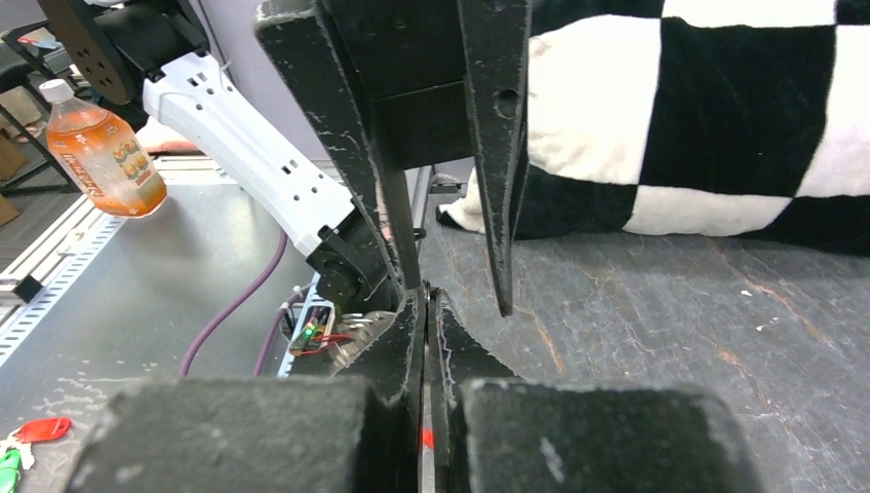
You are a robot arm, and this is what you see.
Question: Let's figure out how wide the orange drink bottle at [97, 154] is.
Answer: 4.1 in.

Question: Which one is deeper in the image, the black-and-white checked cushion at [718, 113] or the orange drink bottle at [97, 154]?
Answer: The orange drink bottle.

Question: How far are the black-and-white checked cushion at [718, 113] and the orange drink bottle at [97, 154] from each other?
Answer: 29.3 in.

